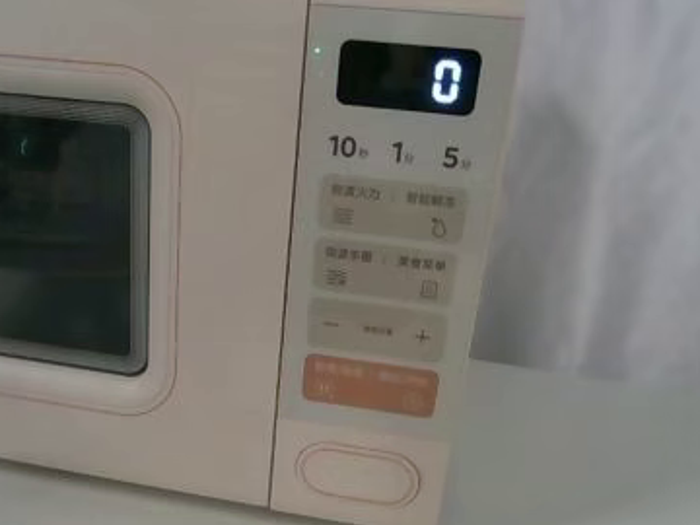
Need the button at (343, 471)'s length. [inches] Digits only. 2.3
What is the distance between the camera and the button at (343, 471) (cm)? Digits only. 35.9
